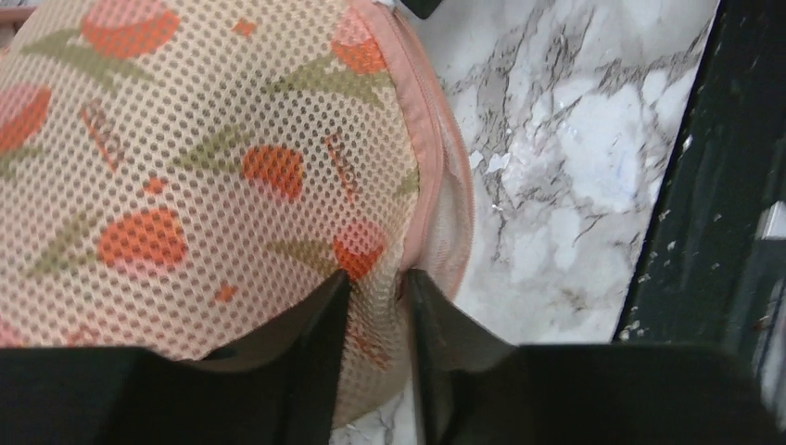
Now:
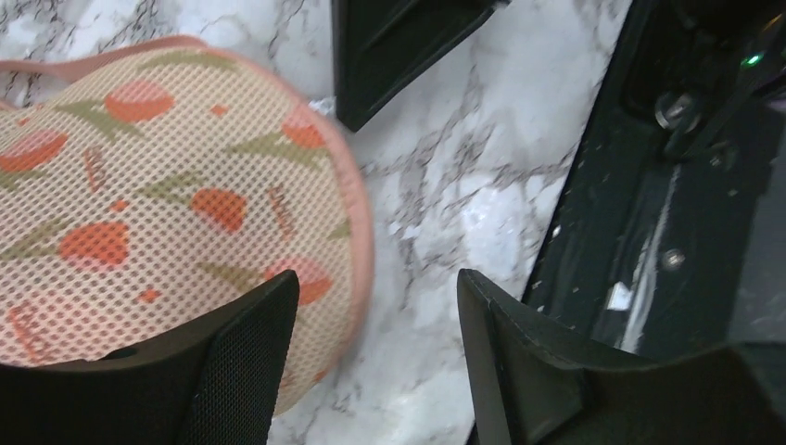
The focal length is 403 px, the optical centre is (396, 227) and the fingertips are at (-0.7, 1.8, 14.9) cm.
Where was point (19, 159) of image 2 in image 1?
[2, 133]
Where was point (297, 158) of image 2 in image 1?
[354, 90]
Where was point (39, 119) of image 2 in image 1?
[8, 69]
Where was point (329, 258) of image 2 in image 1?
[393, 220]
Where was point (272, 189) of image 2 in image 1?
[329, 137]
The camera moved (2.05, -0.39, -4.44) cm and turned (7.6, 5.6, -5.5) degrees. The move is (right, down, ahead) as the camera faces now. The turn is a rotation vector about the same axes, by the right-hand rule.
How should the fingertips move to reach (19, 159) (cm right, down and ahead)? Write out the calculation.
Same point in image 1: (2, 133)
Lens distortion: small
Without the rotation = (2, 133) rotated by (-7.6, -5.6, 5.5) degrees = (-60, 139)
Parallax in x = -60 − 19 = -79 px
Pixels from centre = -60 − 396 = -456 px
Depth = (focal length × move right − pixels from centre × move ahead) / parallax = (403 × 2.05 − (-456) × (-4.44)) / (-79) = (826.15 − 2024.64) / (-79) = -1198.49 / (-79) = 15.2 cm
Right of the camera ≈ -14.4 cm
Down from the camera ≈ -2.6 cm
Offset = (right, down, depth) − fingertips = (-14.4, -2.6, 15.2) − (-0.7, 1.8, 14.9) = (-13.7, -4.4, 0.3) cm
Between the fingers? no
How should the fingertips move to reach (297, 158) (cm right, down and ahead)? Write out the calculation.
Same point in image 1: (354, 90)
Lens distortion: small
Without the rotation = (354, 90) rotated by (-7.6, -5.6, 5.5) degrees = (326, 141)
Parallax in x = 326 − 297 = 29 px
Pixels from centre = 326 − 396 = -70 px
Depth = (focal length × move right − pixels from centre × move ahead) / parallax = (403 × 2.05 − (-70) × (-4.44)) / 29 = (826.15 − 310.8) / 29 = 515.35 / 29 = 17.8 cm
Right of the camera = (x − centre x) × depth / focal length = (297 − 396) × 17.8 / 403 = -4.4 cm
Down from the camera = (y − centre y) × depth / focal length = (158 − 227) × 17.8 / 403 = -3.0 cm
Offset = (right, down, depth) − fingertips = (-4.4, -3.0, 17.8) − (-0.7, 1.8, 14.9) = (-3.7, -4.8, 2.9) cm
Between the fingers? no
